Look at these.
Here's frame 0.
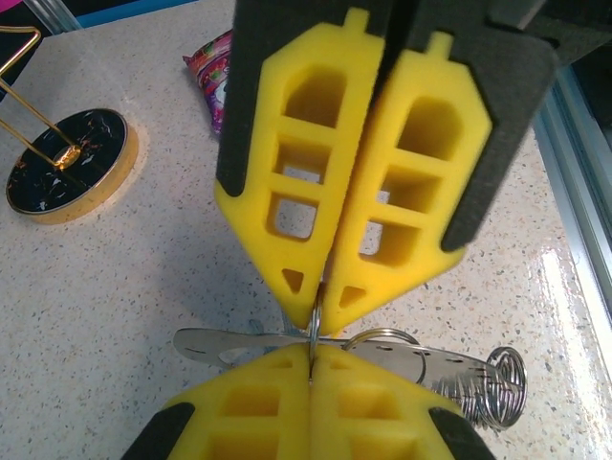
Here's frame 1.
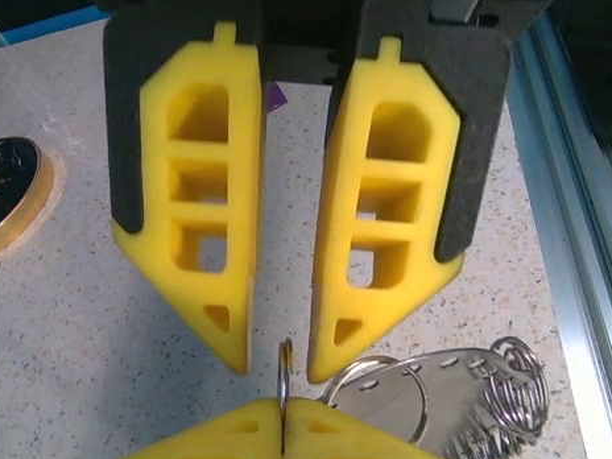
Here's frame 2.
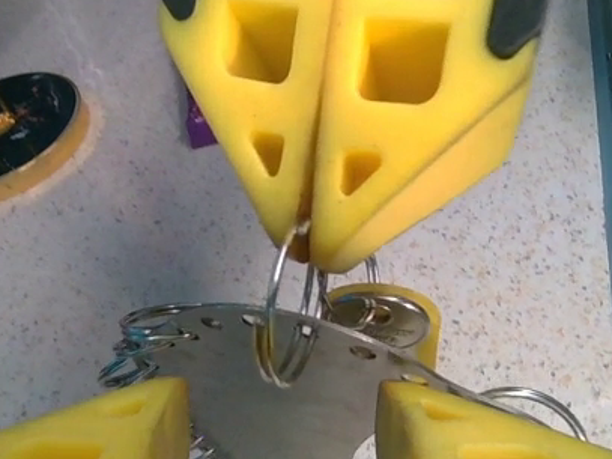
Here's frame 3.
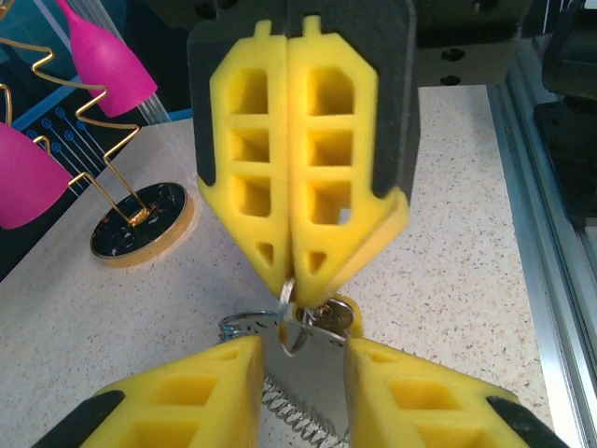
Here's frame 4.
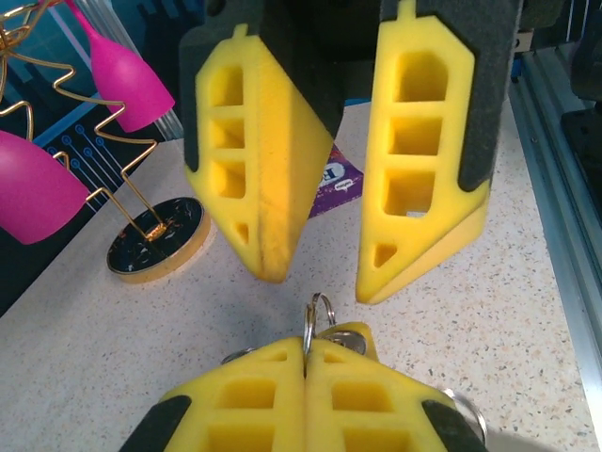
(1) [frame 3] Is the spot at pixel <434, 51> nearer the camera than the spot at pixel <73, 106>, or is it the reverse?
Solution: The spot at pixel <434, 51>
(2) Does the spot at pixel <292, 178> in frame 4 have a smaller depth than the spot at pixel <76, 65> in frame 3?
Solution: Yes
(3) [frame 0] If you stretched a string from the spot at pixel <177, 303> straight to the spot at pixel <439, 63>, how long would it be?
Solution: 29.4cm
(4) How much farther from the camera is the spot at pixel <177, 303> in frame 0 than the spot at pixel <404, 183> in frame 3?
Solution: 23.1cm
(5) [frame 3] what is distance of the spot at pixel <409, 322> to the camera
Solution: 31.1cm
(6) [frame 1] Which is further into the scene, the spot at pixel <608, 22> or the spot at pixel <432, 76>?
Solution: The spot at pixel <608, 22>
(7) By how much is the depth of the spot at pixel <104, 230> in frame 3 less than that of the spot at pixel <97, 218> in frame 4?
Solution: 14.2cm
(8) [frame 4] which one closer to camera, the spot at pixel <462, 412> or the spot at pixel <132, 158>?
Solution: The spot at pixel <462, 412>
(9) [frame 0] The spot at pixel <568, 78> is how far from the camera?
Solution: 32.2cm
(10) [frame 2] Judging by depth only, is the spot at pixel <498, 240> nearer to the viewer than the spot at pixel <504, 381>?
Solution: No
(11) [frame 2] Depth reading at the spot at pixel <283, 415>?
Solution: 11.5cm
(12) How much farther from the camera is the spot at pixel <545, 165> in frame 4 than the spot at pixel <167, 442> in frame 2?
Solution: 31.0cm
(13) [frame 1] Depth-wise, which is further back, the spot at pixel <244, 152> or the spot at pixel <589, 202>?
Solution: The spot at pixel <589, 202>
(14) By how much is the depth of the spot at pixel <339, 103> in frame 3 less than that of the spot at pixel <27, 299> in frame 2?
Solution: 30.2cm
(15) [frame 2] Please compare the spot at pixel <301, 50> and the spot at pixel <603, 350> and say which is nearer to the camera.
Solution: The spot at pixel <301, 50>
